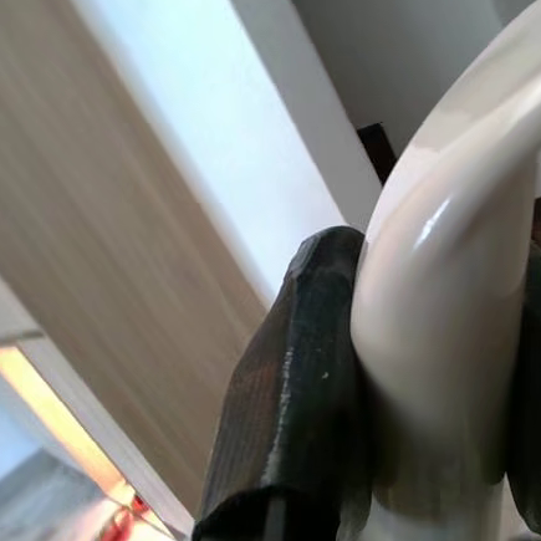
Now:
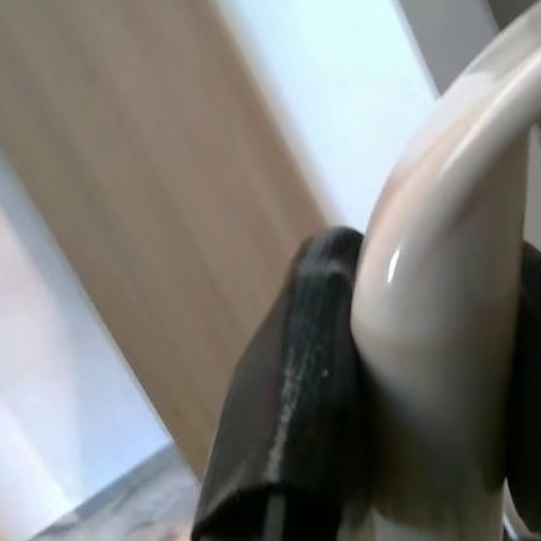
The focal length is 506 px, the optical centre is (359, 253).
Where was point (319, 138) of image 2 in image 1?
[163, 107]
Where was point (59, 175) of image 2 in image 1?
out of view
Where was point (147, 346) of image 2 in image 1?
[32, 294]
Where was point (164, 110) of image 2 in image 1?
[16, 88]
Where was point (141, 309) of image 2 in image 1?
[21, 262]
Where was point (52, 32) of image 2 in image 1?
out of view
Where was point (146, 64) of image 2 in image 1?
out of view
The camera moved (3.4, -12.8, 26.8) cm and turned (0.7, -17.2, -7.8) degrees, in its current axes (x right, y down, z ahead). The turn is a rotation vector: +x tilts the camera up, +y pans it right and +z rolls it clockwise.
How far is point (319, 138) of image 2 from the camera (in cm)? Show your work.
In image 1: (163, 107)
Lens distortion: small
Without the rotation = (163, 107) rotated by (-0.7, 17.2, 7.8) degrees = (343, 109)
Disparity in y = 109 - 138 = -29 px
Pixels from centre = 109 - 253 = -144 px
Depth = (focal length * move down - pixels from centre * move ahead) / disparity = (506 * (-12.8) - (-144) * 26.8) / (-29) = (-6476.8 - (-3859.2)) / (-29) = -2617.6 / (-29) = 90.3 cm
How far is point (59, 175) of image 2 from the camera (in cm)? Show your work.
In image 1: out of view, so can't triangulate
Depth by eye ≈ 79.9 cm
